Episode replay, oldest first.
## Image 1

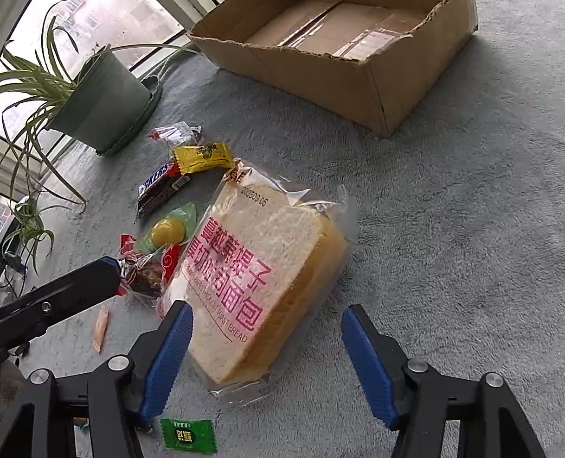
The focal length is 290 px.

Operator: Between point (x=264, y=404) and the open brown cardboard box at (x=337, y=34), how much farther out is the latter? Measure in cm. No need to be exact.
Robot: That's about 9 cm.
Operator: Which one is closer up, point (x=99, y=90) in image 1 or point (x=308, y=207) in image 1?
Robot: Looks like point (x=308, y=207) in image 1.
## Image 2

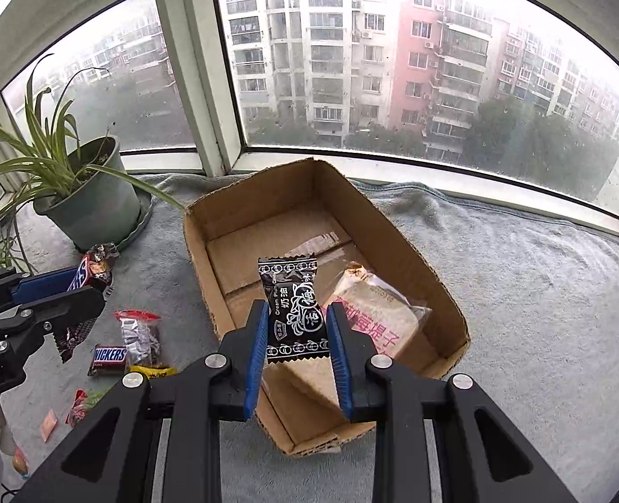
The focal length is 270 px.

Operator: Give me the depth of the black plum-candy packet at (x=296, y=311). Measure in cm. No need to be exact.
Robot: Its depth is about 12 cm.
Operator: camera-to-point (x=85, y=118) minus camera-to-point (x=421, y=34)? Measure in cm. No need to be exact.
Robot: Point (x=85, y=118) is farther by 13 cm.
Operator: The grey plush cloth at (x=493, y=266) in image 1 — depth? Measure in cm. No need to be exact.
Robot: About 12 cm.
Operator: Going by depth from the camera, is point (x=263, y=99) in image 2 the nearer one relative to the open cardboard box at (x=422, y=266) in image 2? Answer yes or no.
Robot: no
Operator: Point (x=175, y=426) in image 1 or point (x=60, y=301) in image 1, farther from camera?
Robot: Probably point (x=175, y=426) in image 1.
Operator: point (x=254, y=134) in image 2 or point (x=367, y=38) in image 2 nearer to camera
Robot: Pretty sure it's point (x=367, y=38) in image 2.
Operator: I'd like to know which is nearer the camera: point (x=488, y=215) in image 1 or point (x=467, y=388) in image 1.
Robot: Going with point (x=467, y=388) in image 1.
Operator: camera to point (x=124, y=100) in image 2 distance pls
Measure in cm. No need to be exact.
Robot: The camera is 33 cm from point (x=124, y=100) in image 2.
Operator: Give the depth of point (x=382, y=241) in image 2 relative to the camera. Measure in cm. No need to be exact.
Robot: It's about 26 cm away.
